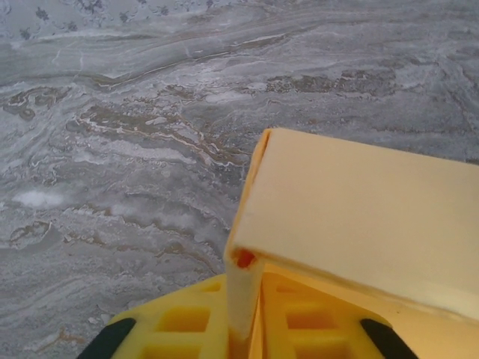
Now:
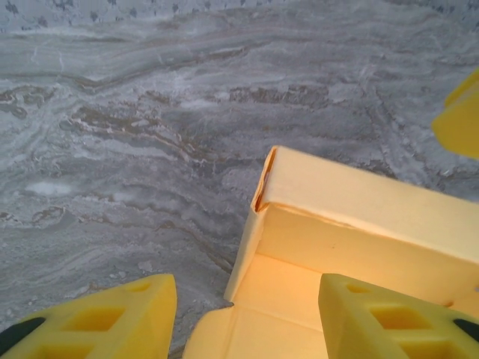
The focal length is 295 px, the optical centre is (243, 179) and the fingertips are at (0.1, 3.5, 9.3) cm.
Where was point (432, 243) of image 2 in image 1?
out of view
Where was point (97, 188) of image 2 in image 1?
[94, 198]
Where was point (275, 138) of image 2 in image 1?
[326, 134]
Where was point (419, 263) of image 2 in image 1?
out of view
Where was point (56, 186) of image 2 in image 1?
[47, 196]
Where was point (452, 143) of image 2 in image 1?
out of view
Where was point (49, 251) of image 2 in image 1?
[20, 280]
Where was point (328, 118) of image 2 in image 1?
[397, 107]
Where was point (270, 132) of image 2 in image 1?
[318, 127]
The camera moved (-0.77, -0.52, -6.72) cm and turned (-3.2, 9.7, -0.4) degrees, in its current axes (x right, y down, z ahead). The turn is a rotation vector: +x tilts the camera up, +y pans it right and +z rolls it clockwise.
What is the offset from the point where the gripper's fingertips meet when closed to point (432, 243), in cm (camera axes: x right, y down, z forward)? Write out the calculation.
In image 1: out of view, so can't triangulate
Estimated depth ≈ 12.0 cm
Right of the camera = (x − centre x) × depth ÷ focal length = (432 − 243) × 12.0 ÷ 295 = 7.7 cm
Down from the camera = (y − centre y) × depth ÷ focal length = (243 − 179) × 12.0 ÷ 295 = 2.6 cm
From the fingertips = (right, down, depth) − fingertips = (7.7, 2.6, 12.0) − (0.1, 3.5, 9.3) = (7.6, -0.9, 2.7) cm
Between the fingers? no
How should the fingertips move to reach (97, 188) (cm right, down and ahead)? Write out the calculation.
In image 1: (94, 198)
Lens distortion: small
Without the rotation = (94, 198) rotated by (3.2, -9.7, 0.4) degrees = (25, 181)
Parallax in x = 25 − 97 = -72 px
Pixels from centre = 25 − 243 = -218 px
Depth = (focal length × move right − pixels from centre × move ahead) ÷ parallax = (295 × (-0.77) − (-218) × (-6.72)) ÷ (-72) = (-227.15 − 1464.96) ÷ (-72) = -1692.11 ÷ (-72) = 23.5 cm
Right of the camera = (x − centre x) × depth ÷ focal length = (97 − 243) × 23.5 ÷ 295 = -11.6 cm
Down from the camera = (y − centre y) × depth ÷ focal length = (188 − 179) × 23.5 ÷ 295 = 0.7 cm
From the fingertips = (right, down, depth) − fingertips = (-11.6, 0.7, 23.5) − (0.1, 3.5, 9.3) = (-11.7, -2.8, 14.2) cm
Between the fingers? no
